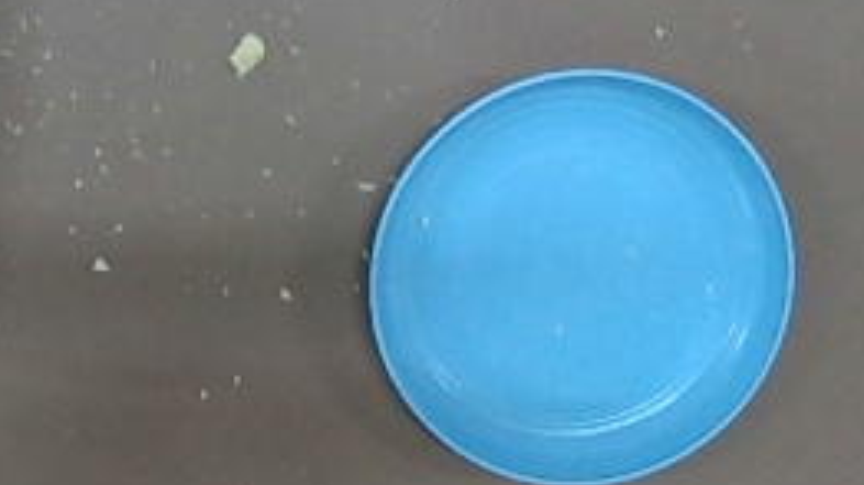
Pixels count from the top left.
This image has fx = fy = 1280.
Operator: How far is the blue plate from where the picture was taken (inches)?
Robot: 24.0
Operator: Would a 5.1in slot accommodate the blue plate widthwise? (Y/N)
Robot: N
